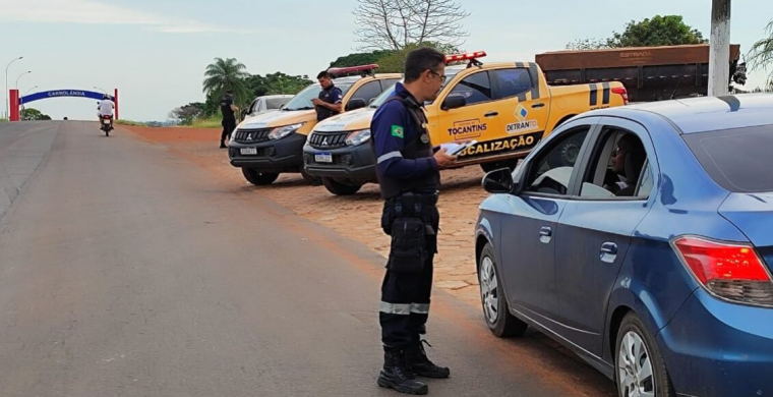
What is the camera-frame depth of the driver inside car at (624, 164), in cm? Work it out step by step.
Edges: (635, 135), (616, 195)
Actual size across the line of sight: about 32.7 cm
Apparent size = sqrt((635 - 616)^2 + (195 - 135)^2) = 63 px
Focal length: about 950 px
Depth = focal length * actual size / apparent size = 950 * 32.7 / 63 = 493.1 cm
